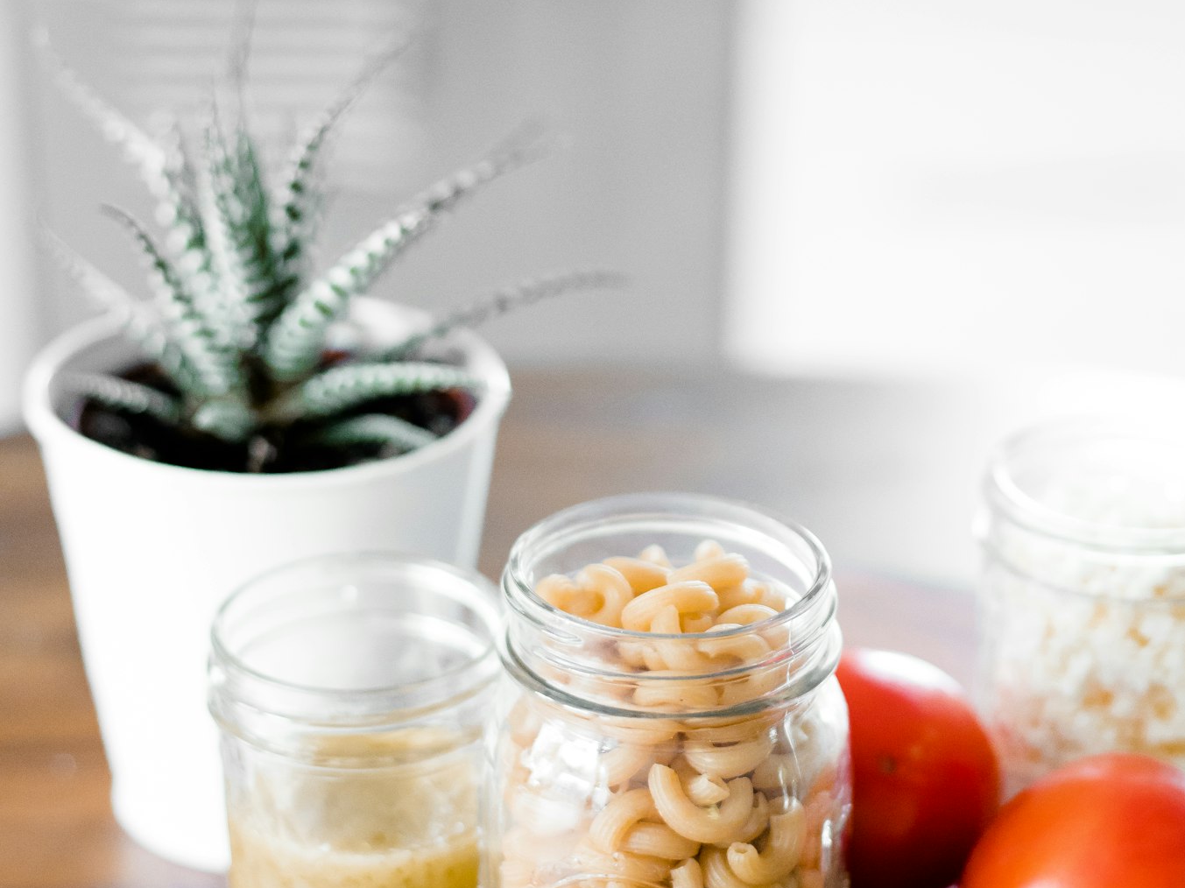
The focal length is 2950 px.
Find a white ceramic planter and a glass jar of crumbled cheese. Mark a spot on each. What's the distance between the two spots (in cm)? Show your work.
White ceramic planter: pixel (215, 548), depth ≈ 73.2 cm
Glass jar of crumbled cheese: pixel (1118, 597), depth ≈ 73.8 cm
Difference in the image plane ≈ 22.5 cm
Depth difference = 73.8 − 73.2 = 0.6 cm
Straight-line distance = √(difference in the image plane² + depth difference²) = √(22.5² + 0.6²) = 22.5 cm
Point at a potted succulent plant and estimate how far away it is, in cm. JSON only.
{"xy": [246, 426], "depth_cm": 76.0}
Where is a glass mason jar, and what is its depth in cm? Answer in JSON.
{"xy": [665, 797], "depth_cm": 63.4}
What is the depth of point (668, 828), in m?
0.638
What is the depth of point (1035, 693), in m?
0.755
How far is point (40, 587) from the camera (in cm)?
89.2
